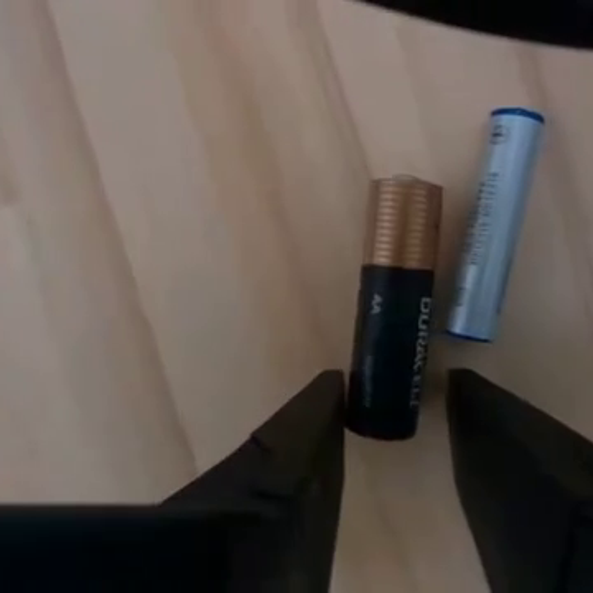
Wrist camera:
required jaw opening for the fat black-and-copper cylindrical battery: 1.2 centimeters.
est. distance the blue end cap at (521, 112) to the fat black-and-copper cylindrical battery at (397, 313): 3.8 centimeters.
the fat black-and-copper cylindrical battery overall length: 4.3 centimeters.
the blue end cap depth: 8.5 centimeters.
